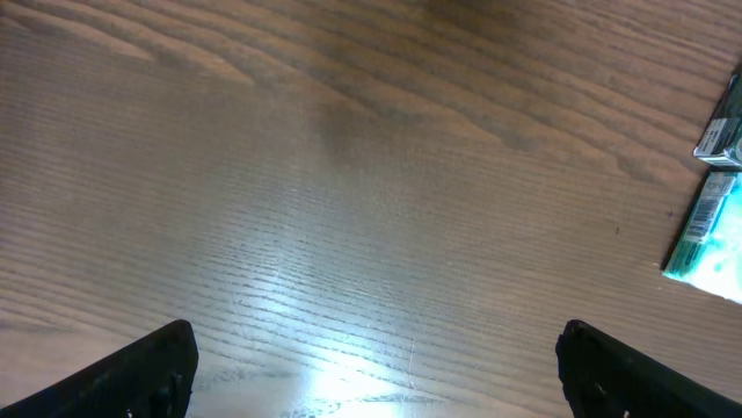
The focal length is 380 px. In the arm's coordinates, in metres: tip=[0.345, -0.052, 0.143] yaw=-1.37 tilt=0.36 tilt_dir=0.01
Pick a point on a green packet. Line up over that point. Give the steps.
Green packet: at (704, 265)
Where the gripper would land: (356, 236)
Gap right in the image ~ 0.218 m
Gap up in the image ~ -0.013 m
Image right, in the arm's axes = (cos(yaw), sin(yaw)) = (cos(-1.37), sin(-1.37)) = (0.199, -0.980)
Image up, in the arm's axes = (-sin(yaw), cos(yaw)) = (0.980, 0.199)
Move = gap right * image right + gap up * image up = 0.218 * (0.199, -0.980) + (-0.013) * (0.980, 0.199) = (0.031, -0.216) m
New position = tip + move = (0.345, -0.052) + (0.031, -0.216) = (0.376, -0.268) m
Length of the move = sqrt(0.031**2 + (-0.216)**2) = 0.218 m
Lined up to begin with (within 0.02 m)? 0.218 >= 0.02, so no
